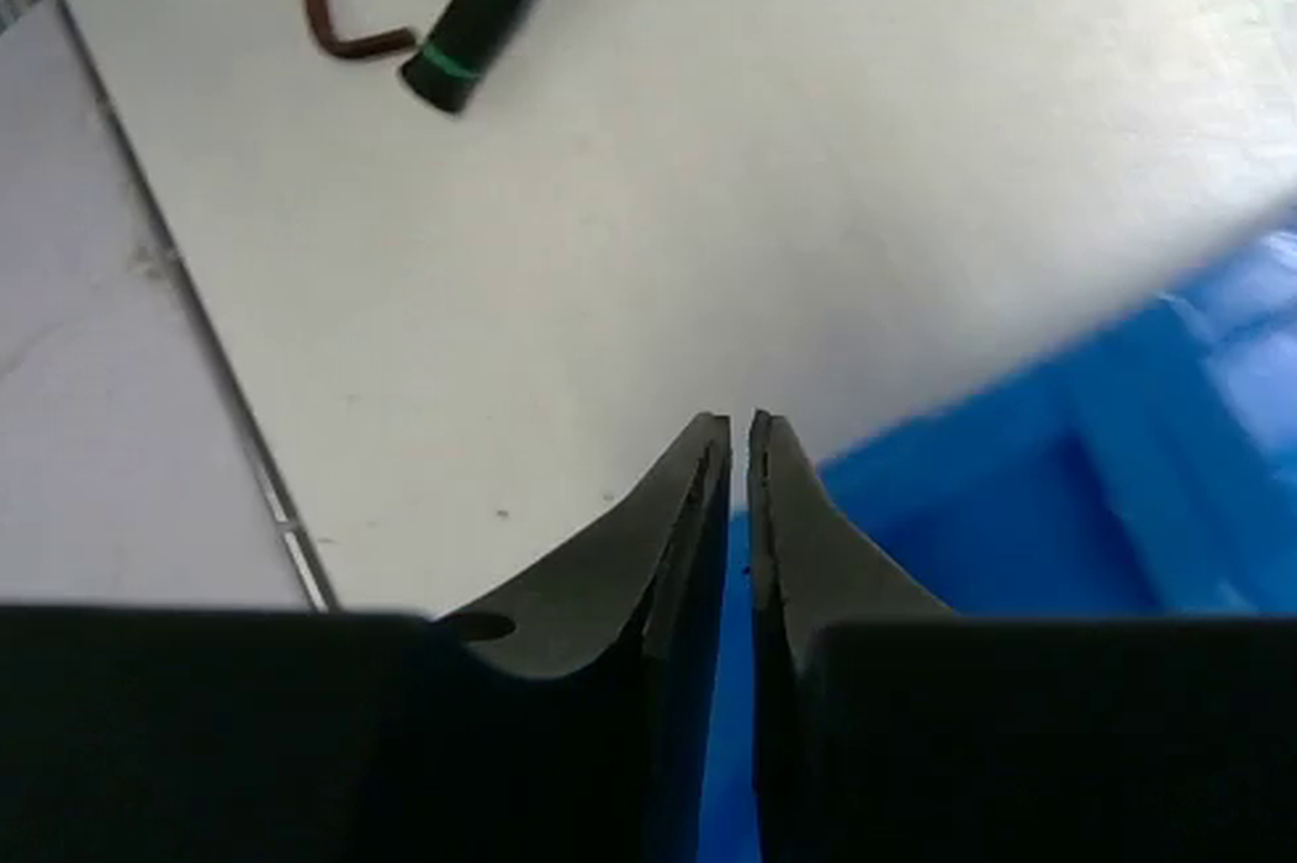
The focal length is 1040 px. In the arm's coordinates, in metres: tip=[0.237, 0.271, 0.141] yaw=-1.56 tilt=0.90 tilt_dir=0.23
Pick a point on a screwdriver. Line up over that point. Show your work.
Screwdriver: pixel (446, 70)
Where the gripper would land: (888, 382)
Error right in the picture ≈ -0.121 m
Error up in the picture ≈ 0.083 m
Picture right, in the arm's axes = (cos(yaw), sin(yaw)) = (cos(-1.56), sin(-1.56)) = (0.011, -1.000)
Picture up, in the arm's axes = (-sin(yaw), cos(yaw)) = (1.000, 0.011)
Move = error right * picture right + error up * picture up = -0.121 * (0.011, -1.000) + 0.083 * (1.000, 0.011) = (0.082, 0.122) m
Target = tip + move = (0.237, 0.271) + (0.082, 0.122) = (0.319, 0.393) m
Distance to move = sqrt(0.082^2 + 0.122^2) = 0.147 m
Already lined up (within 0.02 m)? 0.147 >= 0.02, so no
